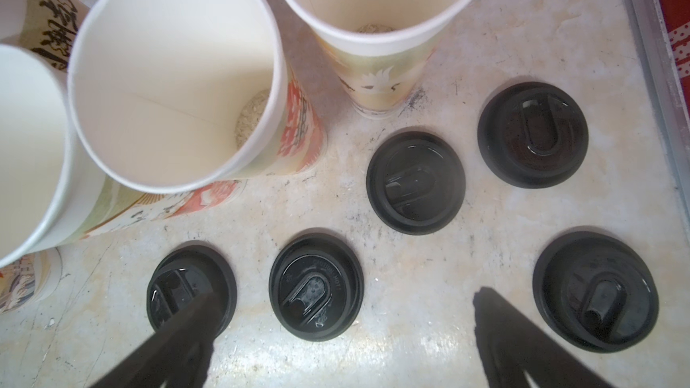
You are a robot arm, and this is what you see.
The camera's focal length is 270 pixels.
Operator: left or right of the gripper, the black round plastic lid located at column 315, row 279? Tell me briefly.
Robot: Confirmed: left.
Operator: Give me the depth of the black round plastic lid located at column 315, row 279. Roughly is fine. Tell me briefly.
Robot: Roughly 24cm from the viewpoint.
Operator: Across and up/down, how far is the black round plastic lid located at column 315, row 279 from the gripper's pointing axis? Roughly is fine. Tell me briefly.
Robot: Shift 3cm left and 11cm down.
